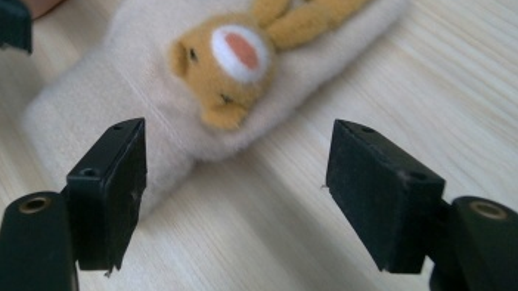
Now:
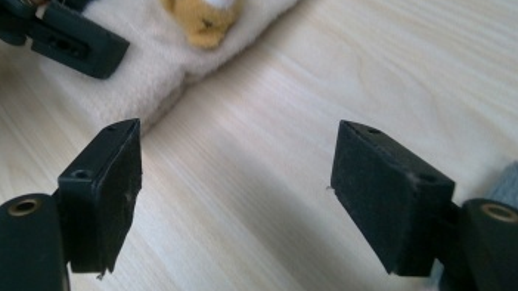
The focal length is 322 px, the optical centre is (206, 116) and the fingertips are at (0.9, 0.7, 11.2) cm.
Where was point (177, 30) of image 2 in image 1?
[190, 100]
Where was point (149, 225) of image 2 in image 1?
out of view
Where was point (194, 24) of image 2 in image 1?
[210, 98]
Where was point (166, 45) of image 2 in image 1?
[173, 119]
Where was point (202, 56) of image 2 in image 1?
[218, 140]
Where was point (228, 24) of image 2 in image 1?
[253, 100]
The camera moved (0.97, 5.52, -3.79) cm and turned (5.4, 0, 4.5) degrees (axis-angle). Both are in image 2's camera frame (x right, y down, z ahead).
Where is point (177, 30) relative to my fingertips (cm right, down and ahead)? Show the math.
Match in image 1: (190, 100)
Lens distortion: small
Corrected for the turn = (190, 100) rotated by (-5.4, 0, -4.5) degrees = (190, 132)
Disparity in y = 132 − 30 = 102 px
Pixels from centre = 132 − 116 = 16 px
Depth = (focal length × move down − pixels from centre × move ahead) ÷ disparity = (322 × 5.52 − 16 × (-3.79)) ÷ 102 = (1777.44 − (-60.64)) ÷ 102 = 1838.08 ÷ 102 = 18.0 cm
Right of the camera = (x − centre x) × depth ÷ focal length = (177 − 206) × 18.0 ÷ 322 = -1.6 cm
Down from the camera = (y − centre y) × depth ÷ focal length = (30 − 116) × 18.0 ÷ 322 = -4.8 cm
From the fingertips = (right, down, depth) − fingertips = (-1.6, -4.8, 18.0) − (0.9, 0.7, 11.2) = (-2.5, -5.5, 6.8) cm
Between the fingers? no
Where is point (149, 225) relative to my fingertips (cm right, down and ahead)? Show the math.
Match in image 1: out of view, so can't triangulate
Depth by eye ≈ 16.0 cm
Right of the camera = (x − centre x) × depth ÷ focal length = (149 − 206) × 16.0 ÷ 322 = -2.8 cm
Down from the camera = (y − centre y) × depth ÷ focal length = (225 − 116) × 16.0 ÷ 322 = 5.4 cm
From the fingertips = (right, down, depth) − fingertips = (-2.8, 5.4, 16.0) − (0.9, 0.7, 11.2) = (-3.7, 4.7, 4.8) cm
Between the fingers? no
